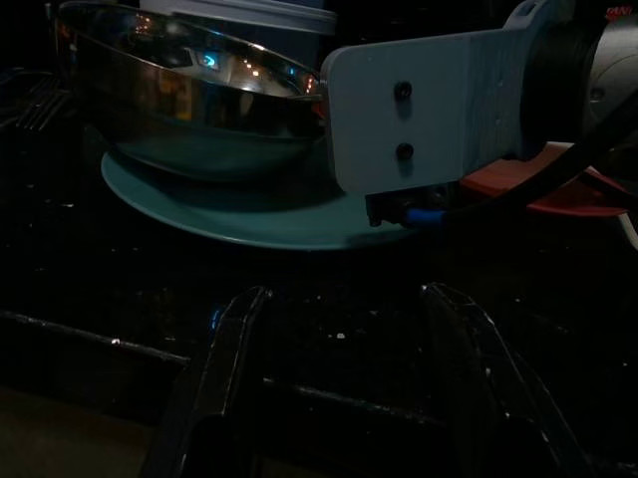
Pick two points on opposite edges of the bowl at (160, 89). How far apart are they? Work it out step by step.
Real size ≈ 13.2 cm
Edge pixels: (61, 56), (311, 141)
Apparent size = √((311 - 61)² + (141 - 56)²) = 264 px
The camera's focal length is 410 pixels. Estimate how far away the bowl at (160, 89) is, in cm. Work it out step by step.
Depth = focal length · real size / apparent size = 410 · 13.2 / 264 = 20.5 cm
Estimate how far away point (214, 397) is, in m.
0.067
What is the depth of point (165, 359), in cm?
14.1
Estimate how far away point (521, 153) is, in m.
0.176
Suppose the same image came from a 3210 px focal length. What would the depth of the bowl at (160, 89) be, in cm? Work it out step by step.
Depth = focal length · real size / apparent size = 3210 · 13.2 / 264 = 160.5 cm
